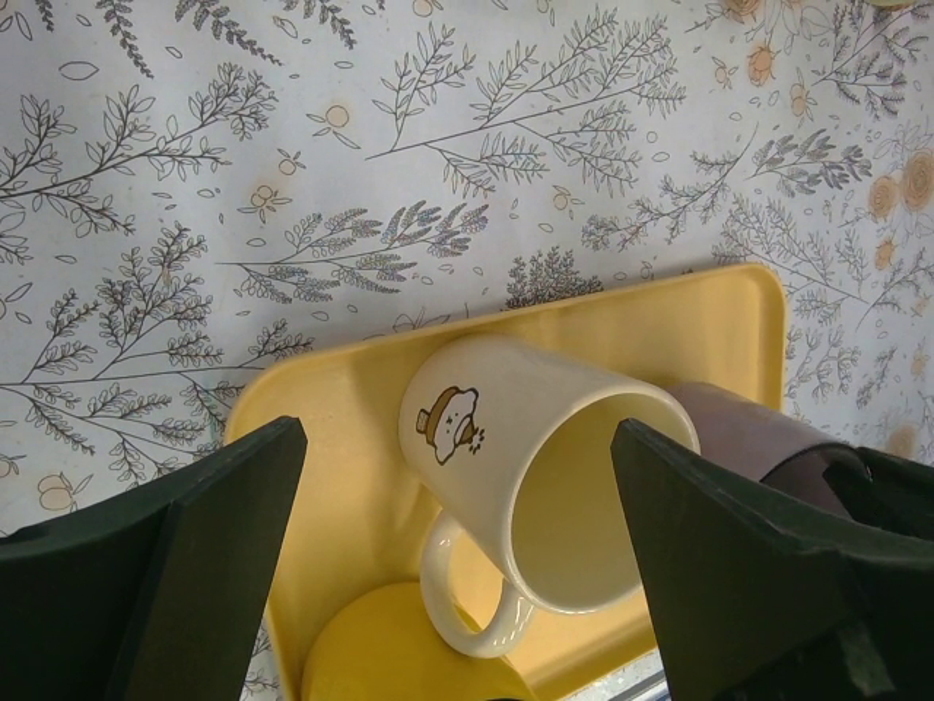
**Question:** To end up at the cream mug @ [507, 422], should the yellow tray @ [711, 327] be nudged left or right?
**Answer:** left

**Question:** which way from the yellow mug @ [381, 650] is the gripper in the image, left or right?
**Answer:** right

**Question:** Moving forward 0.03 m, would the gripper's fingertips go farther than the cream mug @ [507, 422]? Answer yes or no.
**Answer:** Yes.

**Question:** To get to the yellow mug @ [381, 650], what vertical direction in the photo does the yellow tray @ [711, 327] need to move in?
**Answer:** down

**Question:** would the cream mug @ [507, 422] travel farther from the camera or closer to it on its way to the yellow tray @ [711, 327]?
**Answer:** farther

**Question:** Using the yellow mug @ [381, 650] as the baseline, is the yellow tray @ [711, 327] closer to the camera or farther from it?
**Answer:** farther

